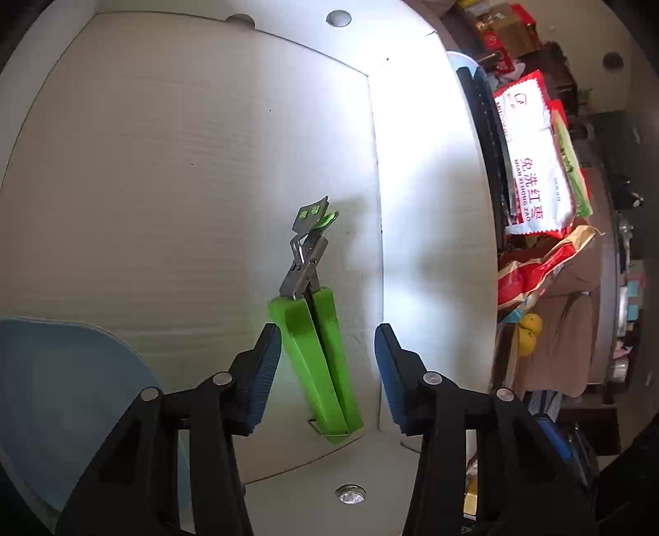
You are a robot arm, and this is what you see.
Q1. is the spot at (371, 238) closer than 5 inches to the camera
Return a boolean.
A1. False

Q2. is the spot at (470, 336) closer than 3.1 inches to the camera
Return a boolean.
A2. False

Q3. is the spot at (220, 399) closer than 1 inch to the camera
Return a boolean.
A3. False

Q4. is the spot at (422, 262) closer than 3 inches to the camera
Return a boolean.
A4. False

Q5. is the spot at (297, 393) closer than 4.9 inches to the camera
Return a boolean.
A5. False

